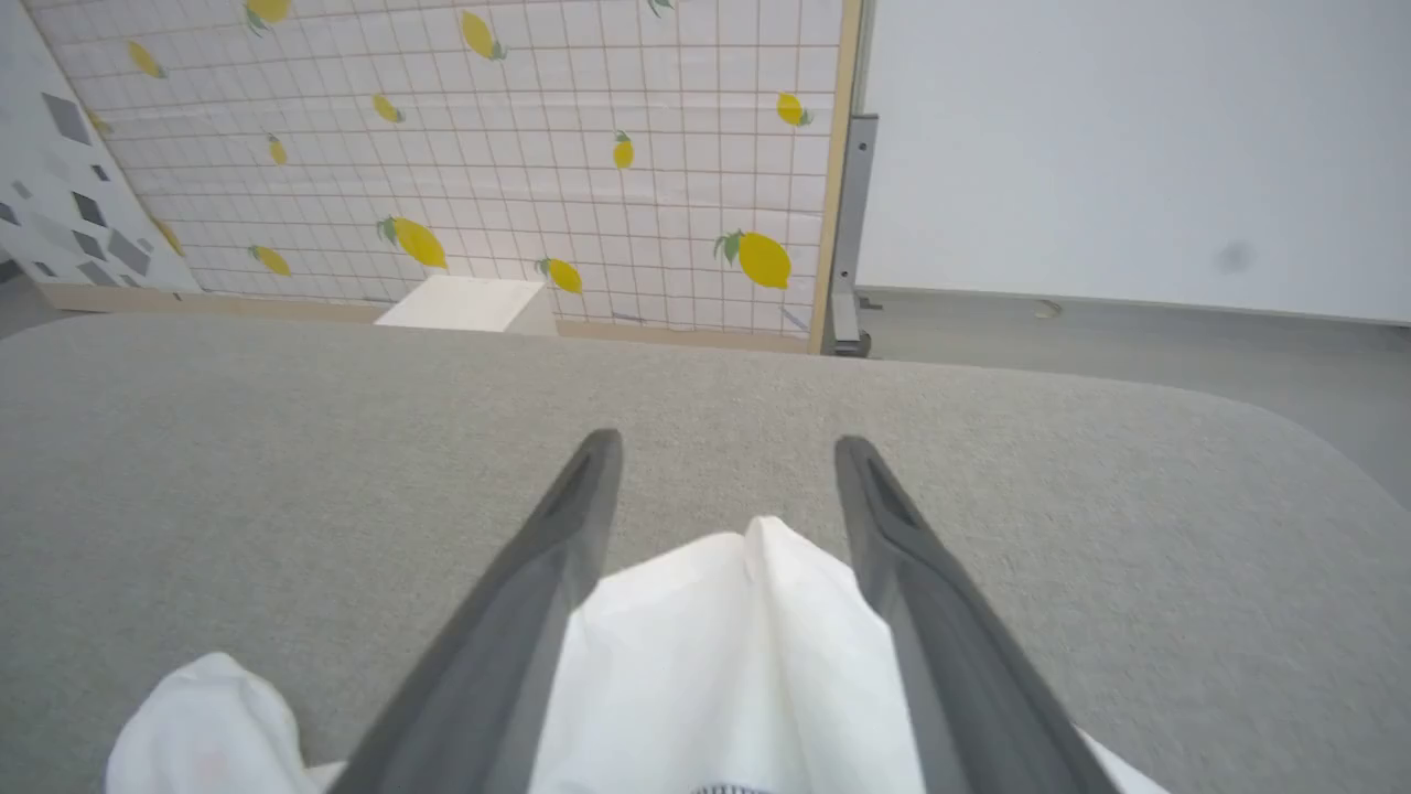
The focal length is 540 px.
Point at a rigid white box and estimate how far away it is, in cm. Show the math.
Location: (464, 303)
Opposite edges: (402, 299), (549, 307)
Span in pixels = √((549 - 402)² + (307 - 299)²) = 147 px
Actual span ≈ 24.9 cm
Distance = focal length · actual span / span in pixels = 540 · 24.9 / 147 = 91.5 cm
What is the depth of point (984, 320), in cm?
106.0
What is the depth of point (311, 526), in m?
0.26
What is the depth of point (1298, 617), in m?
0.21
